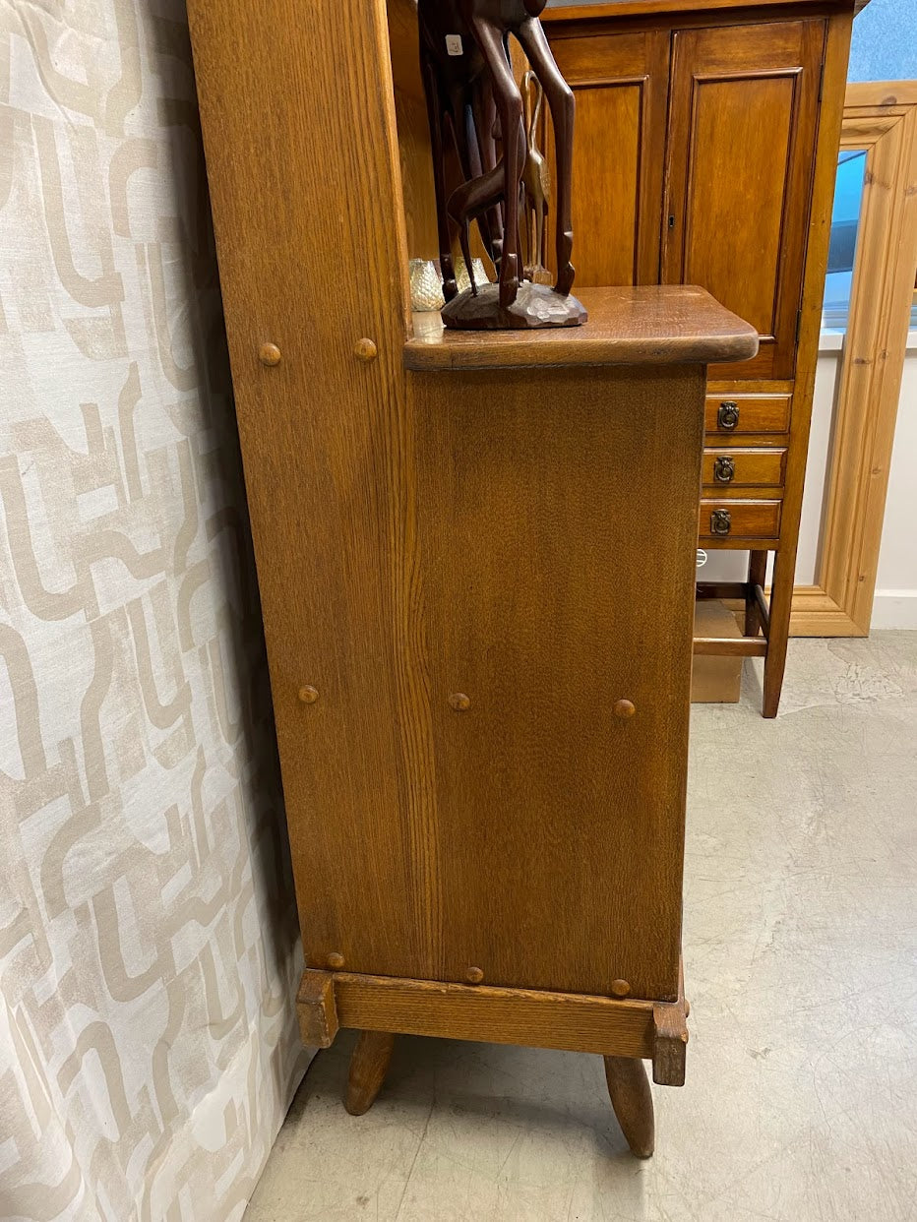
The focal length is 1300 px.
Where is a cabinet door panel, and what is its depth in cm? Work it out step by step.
Location: (744, 172)
Edges: (744, 26), (749, 373)
Apparent span = √((749 - 744)² + (373 - 26)²) = 347 px
True span ≈ 59.3 cm
Depth = focal length · true span / apparent span = 1300 · 59.3 / 347 = 222.2 cm
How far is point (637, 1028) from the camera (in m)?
1.423
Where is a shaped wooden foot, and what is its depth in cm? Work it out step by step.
Location: (633, 1102)
Edges: (620, 1057), (646, 1157)
Apparent span = √((646 - 620)² + (1157 - 1057)²) = 103 px
True span ≈ 11.9 cm
Depth = focal length · true span / apparent span = 1300 · 11.9 / 103 = 150.2 cm
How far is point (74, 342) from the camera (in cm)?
111.2
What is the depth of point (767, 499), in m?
2.403
